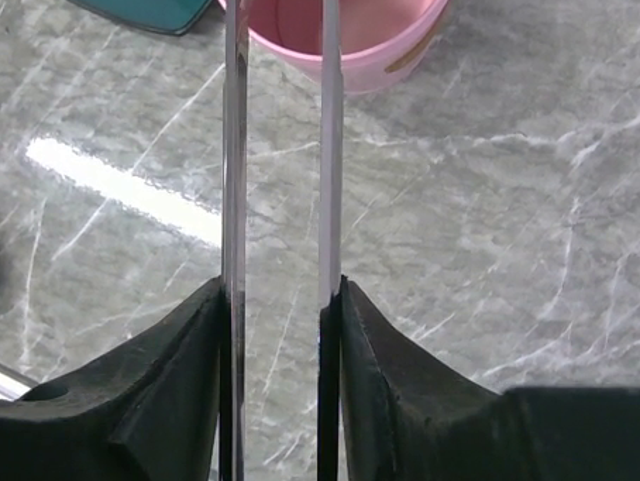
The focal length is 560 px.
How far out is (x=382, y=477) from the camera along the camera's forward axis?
0.215 ft

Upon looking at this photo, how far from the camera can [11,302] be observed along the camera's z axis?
1.431 feet

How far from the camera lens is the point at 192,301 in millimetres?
125

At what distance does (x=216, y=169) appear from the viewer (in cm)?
39.2

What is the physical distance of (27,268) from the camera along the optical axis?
0.43 meters

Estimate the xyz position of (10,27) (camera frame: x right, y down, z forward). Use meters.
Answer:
(-0.230, -0.158, 0.395)

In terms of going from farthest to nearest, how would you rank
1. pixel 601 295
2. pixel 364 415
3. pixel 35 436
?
1. pixel 601 295
2. pixel 364 415
3. pixel 35 436

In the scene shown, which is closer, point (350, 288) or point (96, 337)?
point (350, 288)

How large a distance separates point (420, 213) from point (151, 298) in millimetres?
209

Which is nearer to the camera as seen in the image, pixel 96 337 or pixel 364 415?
pixel 364 415

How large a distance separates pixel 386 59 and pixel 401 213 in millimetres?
146

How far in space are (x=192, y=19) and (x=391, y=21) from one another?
0.423 feet

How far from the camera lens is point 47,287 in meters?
0.43

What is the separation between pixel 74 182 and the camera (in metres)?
0.41

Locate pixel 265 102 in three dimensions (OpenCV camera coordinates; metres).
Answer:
(-0.038, -0.095, 0.379)

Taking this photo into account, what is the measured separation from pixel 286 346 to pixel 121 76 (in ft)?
0.75

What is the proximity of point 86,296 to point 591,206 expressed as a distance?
36.8 centimetres

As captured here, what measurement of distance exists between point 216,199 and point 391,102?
5.51 inches

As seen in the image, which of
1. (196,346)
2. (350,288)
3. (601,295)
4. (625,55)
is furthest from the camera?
(601,295)

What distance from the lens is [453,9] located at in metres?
0.35

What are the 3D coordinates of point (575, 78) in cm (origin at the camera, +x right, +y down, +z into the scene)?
(16.1, -10.2, 34.9)

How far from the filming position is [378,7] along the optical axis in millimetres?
354
